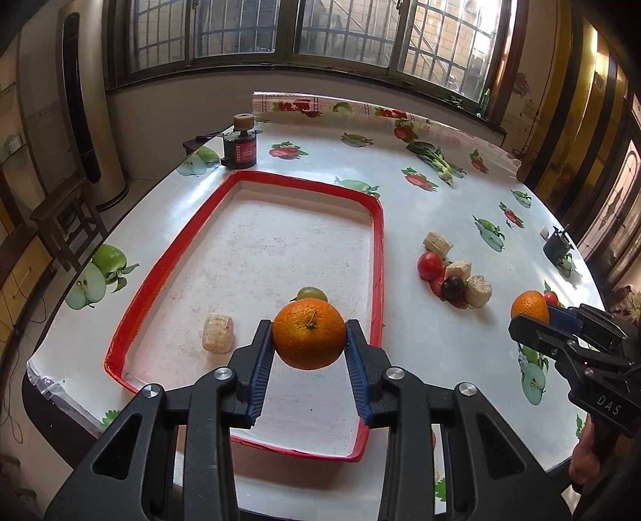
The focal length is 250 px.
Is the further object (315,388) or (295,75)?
(295,75)

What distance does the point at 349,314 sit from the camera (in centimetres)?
22.4

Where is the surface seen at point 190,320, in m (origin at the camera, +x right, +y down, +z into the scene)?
(-0.105, 0.052, 0.199)

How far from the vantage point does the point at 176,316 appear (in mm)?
200

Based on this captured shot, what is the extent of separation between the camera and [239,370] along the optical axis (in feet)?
0.270

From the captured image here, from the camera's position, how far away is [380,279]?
22.1 centimetres

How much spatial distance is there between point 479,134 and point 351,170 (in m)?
1.287

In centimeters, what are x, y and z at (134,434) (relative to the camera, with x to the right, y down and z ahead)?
(-5.4, 5.4, 4.8)

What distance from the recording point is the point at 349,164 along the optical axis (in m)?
0.436

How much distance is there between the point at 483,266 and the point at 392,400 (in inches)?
12.72

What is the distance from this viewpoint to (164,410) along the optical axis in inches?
2.41

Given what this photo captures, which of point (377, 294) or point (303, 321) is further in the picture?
point (377, 294)

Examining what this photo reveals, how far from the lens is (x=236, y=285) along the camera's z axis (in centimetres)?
23.1

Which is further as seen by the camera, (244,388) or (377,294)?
(377,294)

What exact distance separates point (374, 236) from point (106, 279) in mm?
314

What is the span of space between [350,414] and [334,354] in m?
0.096

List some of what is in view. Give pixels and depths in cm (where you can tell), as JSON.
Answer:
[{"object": "red-rimmed tray", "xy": [379, 257], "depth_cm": 24.8}, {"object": "green grape", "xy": [311, 293]}]

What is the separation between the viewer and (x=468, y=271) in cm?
25.0
